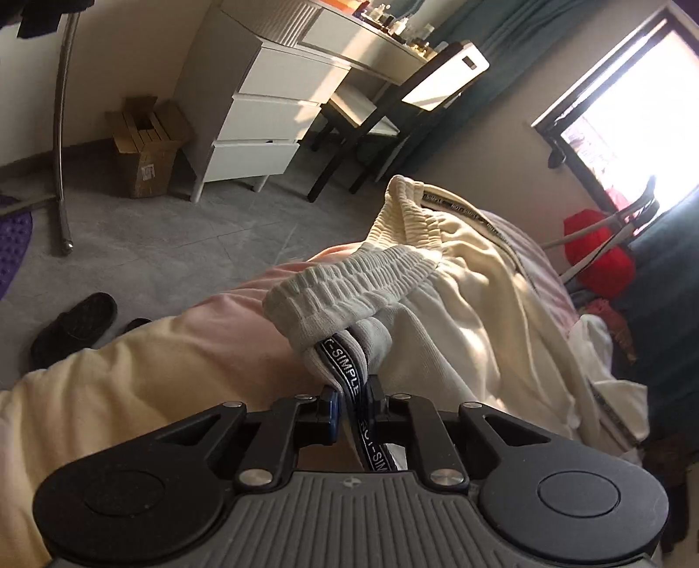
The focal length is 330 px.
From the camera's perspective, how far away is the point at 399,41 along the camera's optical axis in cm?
86.7

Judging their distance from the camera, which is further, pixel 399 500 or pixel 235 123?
pixel 235 123

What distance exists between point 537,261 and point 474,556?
2.205 feet

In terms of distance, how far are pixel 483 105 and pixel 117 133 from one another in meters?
1.673

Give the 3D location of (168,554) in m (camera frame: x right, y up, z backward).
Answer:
(-0.030, -0.041, -0.035)

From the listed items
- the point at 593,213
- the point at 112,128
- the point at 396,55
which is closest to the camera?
the point at 112,128

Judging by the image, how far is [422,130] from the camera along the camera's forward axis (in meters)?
1.602

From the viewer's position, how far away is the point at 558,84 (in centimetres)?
115.4

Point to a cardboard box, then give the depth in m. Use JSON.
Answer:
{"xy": [146, 148], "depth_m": 0.738}

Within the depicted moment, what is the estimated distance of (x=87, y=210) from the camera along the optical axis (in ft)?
2.436

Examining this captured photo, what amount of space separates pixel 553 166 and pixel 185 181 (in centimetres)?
168.6

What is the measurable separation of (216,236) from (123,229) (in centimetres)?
32.0

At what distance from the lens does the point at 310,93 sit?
2.804 ft

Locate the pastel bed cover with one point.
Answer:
[174, 372]

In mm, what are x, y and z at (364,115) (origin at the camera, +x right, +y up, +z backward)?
(45, 780, -1181)

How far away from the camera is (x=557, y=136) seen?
4.375 ft

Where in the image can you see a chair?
[385, 117]

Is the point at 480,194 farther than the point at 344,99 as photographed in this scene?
Yes

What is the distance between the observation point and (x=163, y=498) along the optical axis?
0.155ft

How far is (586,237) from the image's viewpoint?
1062 millimetres
